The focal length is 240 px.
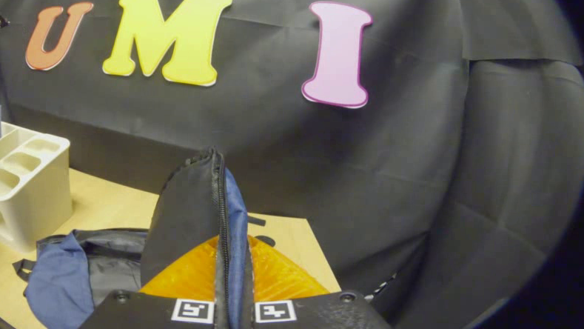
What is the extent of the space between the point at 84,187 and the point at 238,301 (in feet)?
2.323

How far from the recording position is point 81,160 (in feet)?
1.796

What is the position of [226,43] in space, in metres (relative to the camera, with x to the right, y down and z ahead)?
(-0.149, -0.346, 0.526)

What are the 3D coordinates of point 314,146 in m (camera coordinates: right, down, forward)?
(0.057, -0.051, 0.611)

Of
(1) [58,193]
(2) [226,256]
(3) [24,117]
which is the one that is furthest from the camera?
(3) [24,117]

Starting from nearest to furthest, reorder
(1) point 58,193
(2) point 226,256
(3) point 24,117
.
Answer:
(2) point 226,256
(1) point 58,193
(3) point 24,117

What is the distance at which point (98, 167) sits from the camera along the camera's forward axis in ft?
1.851

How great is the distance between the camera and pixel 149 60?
512 millimetres

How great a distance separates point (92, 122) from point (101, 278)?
52.0 centimetres

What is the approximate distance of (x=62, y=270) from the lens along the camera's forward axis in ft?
0.718

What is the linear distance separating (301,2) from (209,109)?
0.418 metres

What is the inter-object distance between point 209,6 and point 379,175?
27.12 inches

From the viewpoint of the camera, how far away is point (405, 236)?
0.694 metres

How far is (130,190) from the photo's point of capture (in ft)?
1.923

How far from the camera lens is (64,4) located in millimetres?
381

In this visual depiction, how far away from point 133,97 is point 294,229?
60.2 centimetres

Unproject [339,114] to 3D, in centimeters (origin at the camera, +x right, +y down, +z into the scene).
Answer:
(12.2, -13.7, 58.7)

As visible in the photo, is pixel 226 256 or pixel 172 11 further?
pixel 172 11

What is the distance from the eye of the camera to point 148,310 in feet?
0.182

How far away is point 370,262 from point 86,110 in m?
1.050

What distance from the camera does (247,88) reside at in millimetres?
555

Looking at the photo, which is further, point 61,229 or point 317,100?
point 317,100
